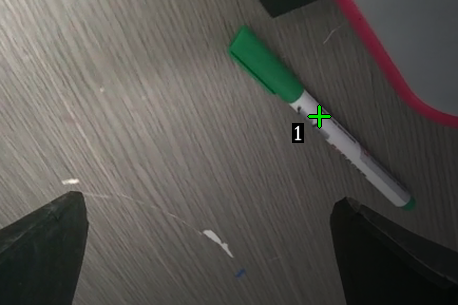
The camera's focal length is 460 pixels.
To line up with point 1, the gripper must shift right.
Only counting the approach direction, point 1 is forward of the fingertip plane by 0.067 m.
